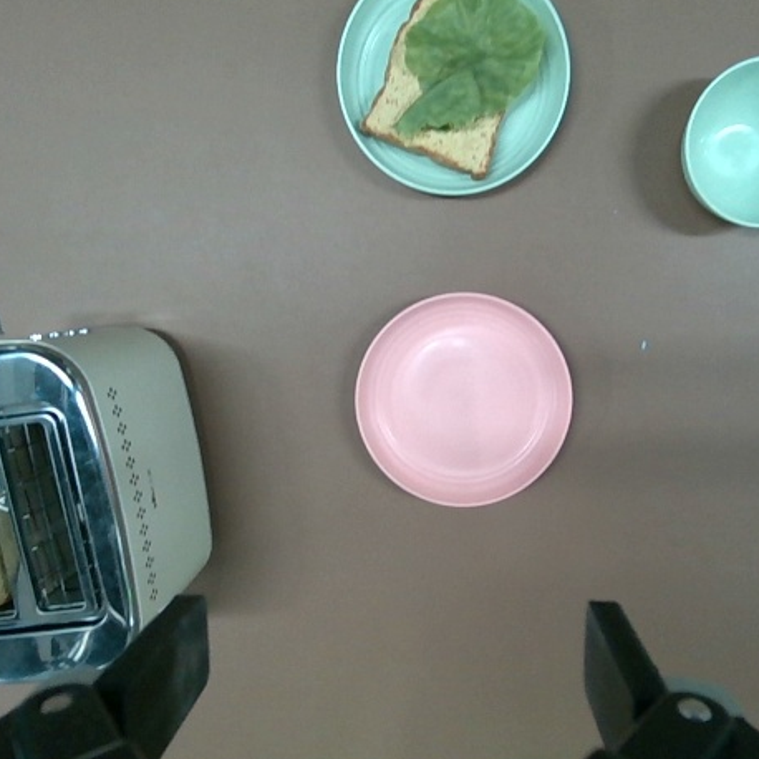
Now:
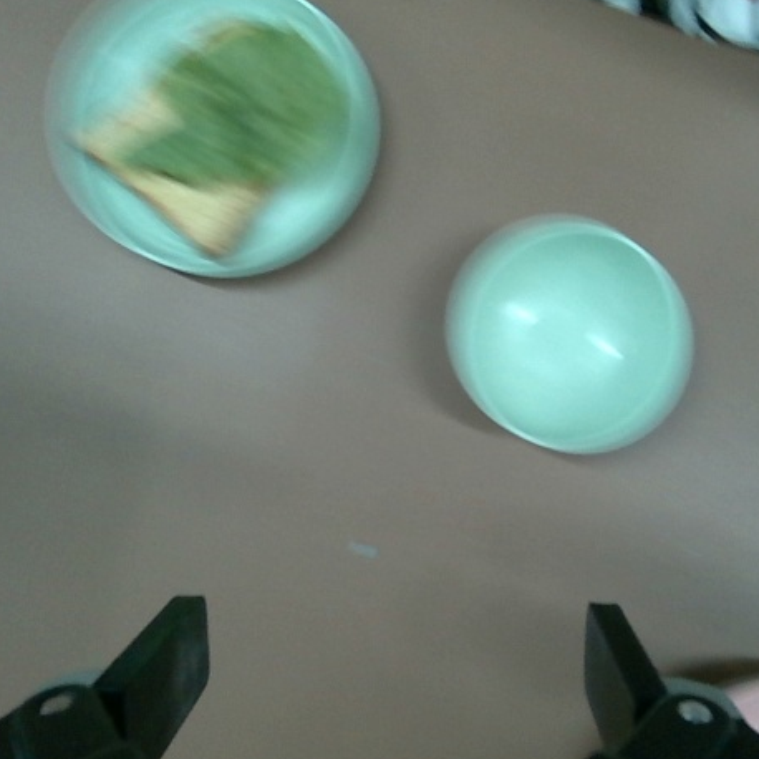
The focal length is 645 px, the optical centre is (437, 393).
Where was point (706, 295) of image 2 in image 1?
out of view
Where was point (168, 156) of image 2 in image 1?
[432, 114]
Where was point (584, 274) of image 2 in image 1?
[753, 93]
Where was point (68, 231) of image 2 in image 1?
[362, 196]
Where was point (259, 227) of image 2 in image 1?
[502, 143]
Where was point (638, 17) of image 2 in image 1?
out of view
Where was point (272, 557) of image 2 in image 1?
[584, 371]
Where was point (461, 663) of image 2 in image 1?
[732, 397]
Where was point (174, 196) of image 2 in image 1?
[442, 142]
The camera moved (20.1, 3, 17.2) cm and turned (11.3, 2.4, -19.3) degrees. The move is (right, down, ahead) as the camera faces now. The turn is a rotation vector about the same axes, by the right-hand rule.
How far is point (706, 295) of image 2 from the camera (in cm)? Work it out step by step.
In image 1: out of view, so can't triangulate
Depth by eye ≈ 43.4 cm
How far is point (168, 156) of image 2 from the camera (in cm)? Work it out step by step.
In image 1: (432, 114)
Lens distortion: small
With the camera's turn undone = (432, 114) rotated by (-11.3, -2.4, 19.3) degrees = (473, 261)
Parallax in x = 473 - 168 = 305 px
Pixels from centre = 473 - 437 = 36 px
Depth = (focal length * move right - pixels from centre * move ahead) / parallax = (645 * 20.1 - 36 * 17.2) / 305 = (12964.5 - 619.2) / 305 = 12345.3 / 305 = 40.5 cm
